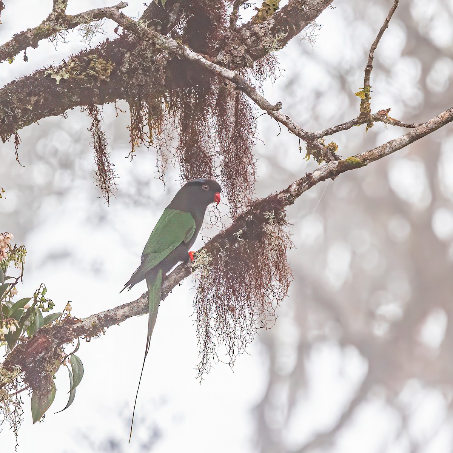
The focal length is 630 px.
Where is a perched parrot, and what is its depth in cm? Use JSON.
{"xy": [172, 244], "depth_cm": 86.3}
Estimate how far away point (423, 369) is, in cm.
93.0
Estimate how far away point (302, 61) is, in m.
0.937
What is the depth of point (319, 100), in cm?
95.8
